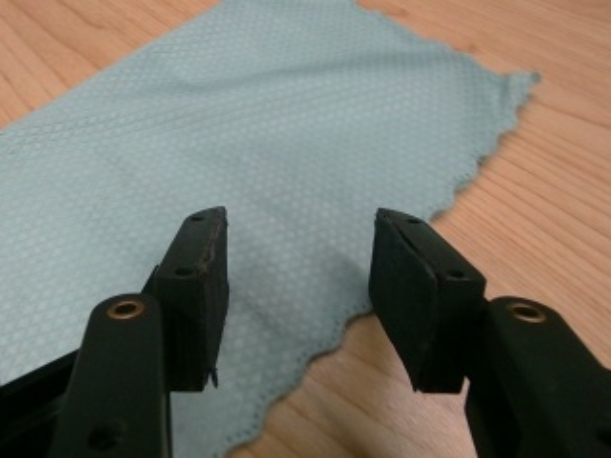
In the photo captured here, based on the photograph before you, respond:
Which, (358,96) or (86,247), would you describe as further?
(358,96)

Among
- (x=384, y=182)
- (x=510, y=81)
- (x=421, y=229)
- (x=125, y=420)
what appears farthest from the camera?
(x=510, y=81)

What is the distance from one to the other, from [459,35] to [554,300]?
0.376ft

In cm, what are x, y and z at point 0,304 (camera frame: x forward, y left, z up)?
(10.3, 8.1, -2.0)

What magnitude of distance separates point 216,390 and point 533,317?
2.69 inches

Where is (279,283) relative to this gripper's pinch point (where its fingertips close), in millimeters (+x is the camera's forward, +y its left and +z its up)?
(1, 5, -8)

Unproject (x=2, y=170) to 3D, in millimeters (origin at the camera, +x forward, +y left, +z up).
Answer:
(124, 97, 19)

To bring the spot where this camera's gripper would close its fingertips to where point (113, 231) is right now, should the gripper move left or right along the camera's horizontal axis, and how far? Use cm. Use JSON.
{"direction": "left", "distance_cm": 5.4}

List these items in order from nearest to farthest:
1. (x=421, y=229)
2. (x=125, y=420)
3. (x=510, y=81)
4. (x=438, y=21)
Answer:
(x=125, y=420), (x=421, y=229), (x=510, y=81), (x=438, y=21)

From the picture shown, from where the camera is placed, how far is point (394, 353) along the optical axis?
10.8 cm

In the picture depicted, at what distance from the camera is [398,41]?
6.74 inches

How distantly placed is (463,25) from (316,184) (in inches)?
4.16

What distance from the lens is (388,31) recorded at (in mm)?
174

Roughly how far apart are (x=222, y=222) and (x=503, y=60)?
5.53 inches

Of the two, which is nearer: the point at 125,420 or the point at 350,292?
the point at 125,420

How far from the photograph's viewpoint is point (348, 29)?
0.173 m

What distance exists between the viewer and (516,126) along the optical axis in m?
0.151

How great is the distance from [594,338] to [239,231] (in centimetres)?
9.8

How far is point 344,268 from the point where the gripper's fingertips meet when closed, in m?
0.014

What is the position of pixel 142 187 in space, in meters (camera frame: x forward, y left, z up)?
(0.126, 0.051, 0.013)

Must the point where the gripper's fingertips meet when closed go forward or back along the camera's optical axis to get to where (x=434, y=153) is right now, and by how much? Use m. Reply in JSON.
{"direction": "forward", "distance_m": 0.028}

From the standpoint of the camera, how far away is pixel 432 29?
0.177m

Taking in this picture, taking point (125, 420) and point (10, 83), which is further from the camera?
point (10, 83)

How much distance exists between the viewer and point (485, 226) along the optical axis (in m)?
0.129

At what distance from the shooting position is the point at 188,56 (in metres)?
0.158

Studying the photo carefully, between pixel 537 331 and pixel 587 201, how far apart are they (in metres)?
0.092

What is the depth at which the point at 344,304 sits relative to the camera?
0.368 feet
